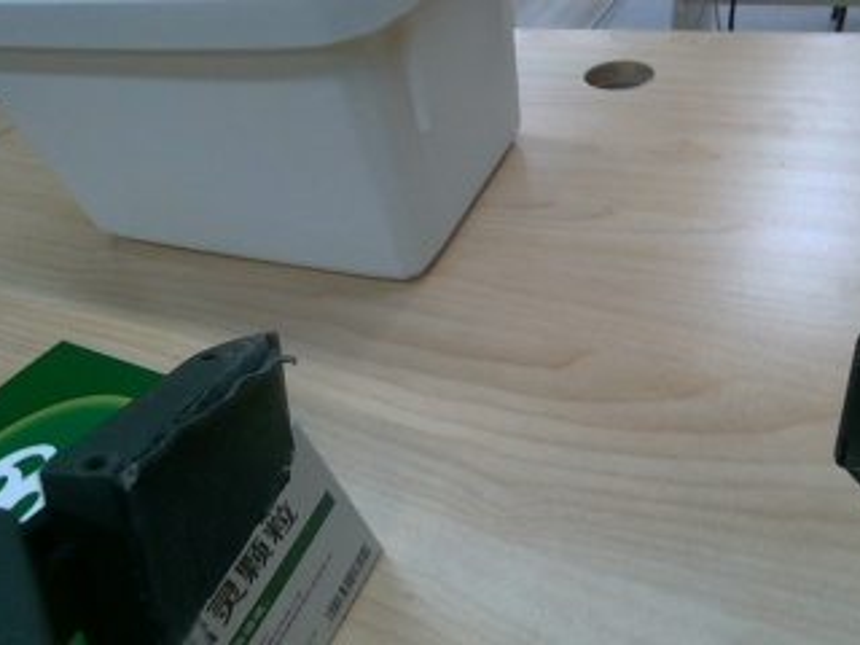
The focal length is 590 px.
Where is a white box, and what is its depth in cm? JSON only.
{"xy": [280, 130], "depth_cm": 22.6}
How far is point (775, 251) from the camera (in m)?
0.266
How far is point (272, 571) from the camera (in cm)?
13.7
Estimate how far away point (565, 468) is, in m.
0.201
